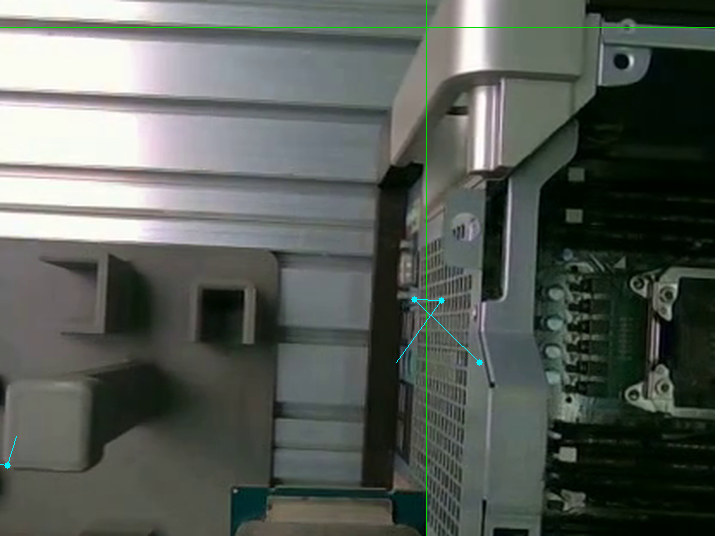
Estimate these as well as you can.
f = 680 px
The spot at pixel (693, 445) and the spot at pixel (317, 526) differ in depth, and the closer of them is the spot at pixel (317, 526).
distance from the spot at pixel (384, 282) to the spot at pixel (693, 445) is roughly eighteen centimetres
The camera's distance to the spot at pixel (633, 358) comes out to thirty-five centimetres.
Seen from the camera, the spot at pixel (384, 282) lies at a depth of thirty-four centimetres.
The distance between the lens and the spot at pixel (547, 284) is thirty-five centimetres.
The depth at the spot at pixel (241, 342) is thirty-four centimetres.
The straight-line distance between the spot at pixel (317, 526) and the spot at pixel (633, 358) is twenty-five centimetres.
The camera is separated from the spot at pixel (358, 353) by thirty-six centimetres.
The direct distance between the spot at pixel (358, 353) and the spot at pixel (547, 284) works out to ten centimetres.
